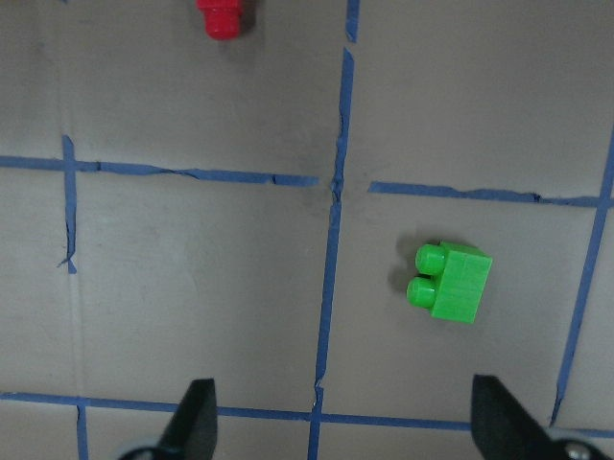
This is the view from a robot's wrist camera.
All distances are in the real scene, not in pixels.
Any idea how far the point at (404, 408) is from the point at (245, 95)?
About 12.5 inches.
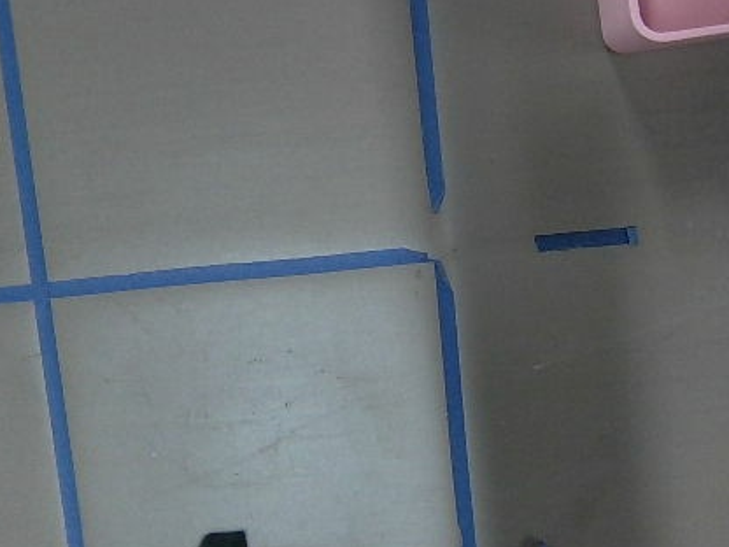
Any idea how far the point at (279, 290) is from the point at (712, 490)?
About 11.4 inches.
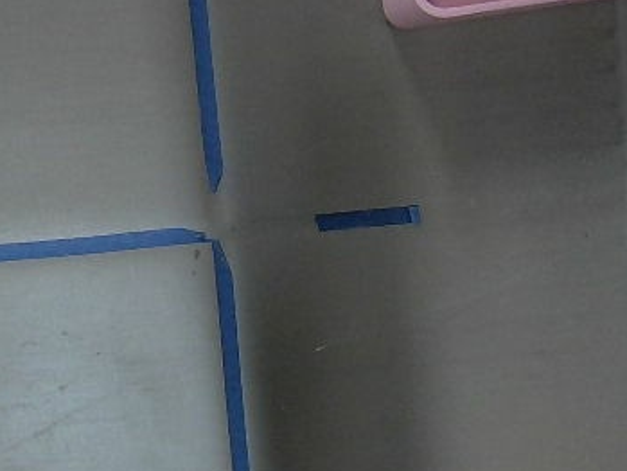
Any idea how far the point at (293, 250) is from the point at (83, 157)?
About 5.2 inches.
